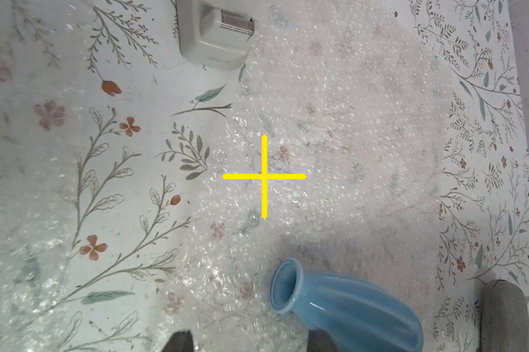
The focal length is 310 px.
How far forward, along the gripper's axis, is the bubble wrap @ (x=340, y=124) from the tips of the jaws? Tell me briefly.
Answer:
9 in forward.
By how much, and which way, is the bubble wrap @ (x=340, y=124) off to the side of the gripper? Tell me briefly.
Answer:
That's 3 in to the right.
